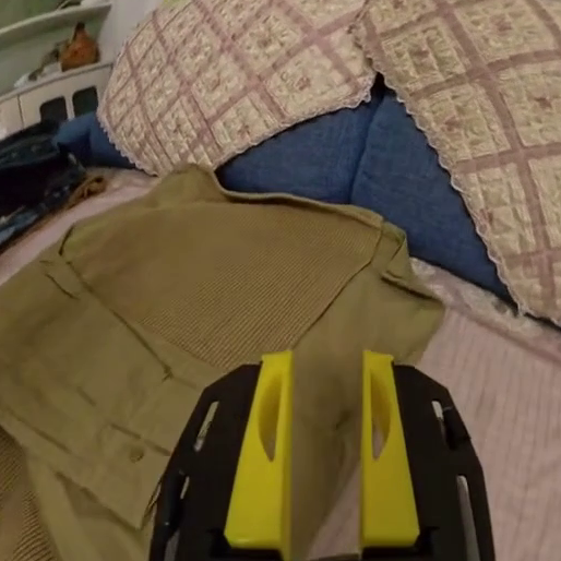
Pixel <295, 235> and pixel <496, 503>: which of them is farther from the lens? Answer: pixel <295, 235>
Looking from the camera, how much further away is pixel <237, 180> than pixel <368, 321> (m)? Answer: 0.365 metres
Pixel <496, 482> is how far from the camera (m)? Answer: 0.290 metres
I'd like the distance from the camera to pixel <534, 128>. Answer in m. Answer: 0.447 metres
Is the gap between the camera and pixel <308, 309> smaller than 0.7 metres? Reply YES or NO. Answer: YES
